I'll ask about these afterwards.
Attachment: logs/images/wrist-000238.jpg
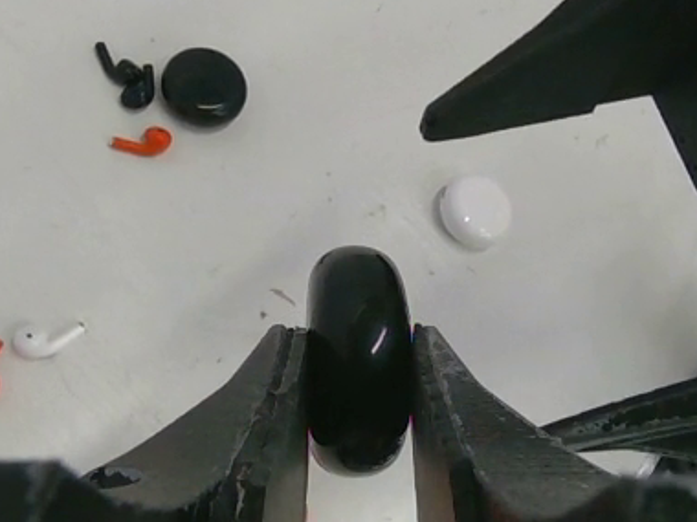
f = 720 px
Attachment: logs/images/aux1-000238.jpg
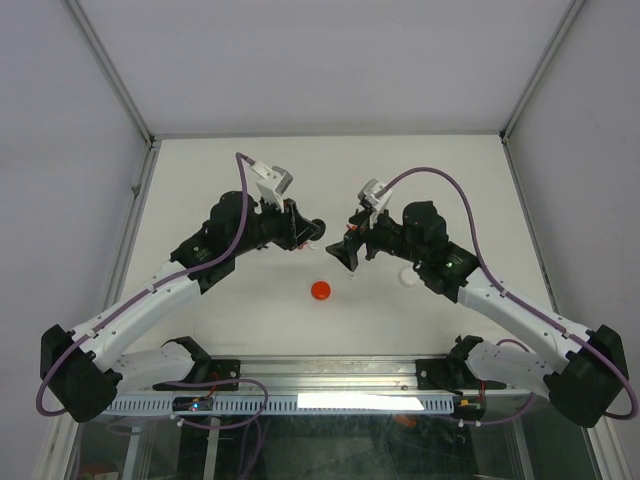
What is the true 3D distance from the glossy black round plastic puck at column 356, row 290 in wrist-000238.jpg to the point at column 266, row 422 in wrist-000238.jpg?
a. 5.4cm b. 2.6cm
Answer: a
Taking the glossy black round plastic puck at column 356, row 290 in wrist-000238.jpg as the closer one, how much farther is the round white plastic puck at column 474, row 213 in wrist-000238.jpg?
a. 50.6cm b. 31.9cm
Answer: b
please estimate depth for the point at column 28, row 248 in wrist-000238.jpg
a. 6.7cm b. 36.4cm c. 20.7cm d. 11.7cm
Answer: b
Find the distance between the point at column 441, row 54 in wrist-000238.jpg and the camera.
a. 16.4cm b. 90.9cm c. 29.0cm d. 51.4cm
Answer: d
